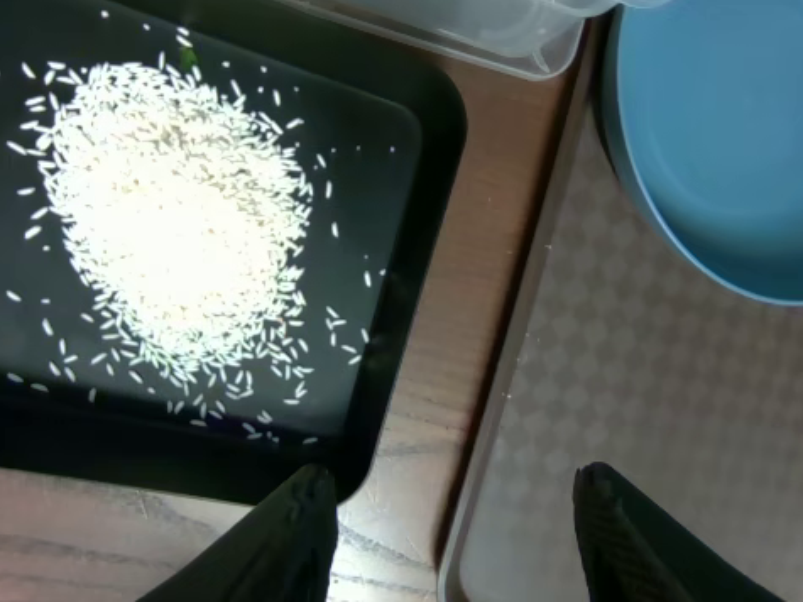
How far is the black tray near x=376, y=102 from the end effector fingertips in mm? Tell me briefly.
Answer: Something like 192 millimetres.
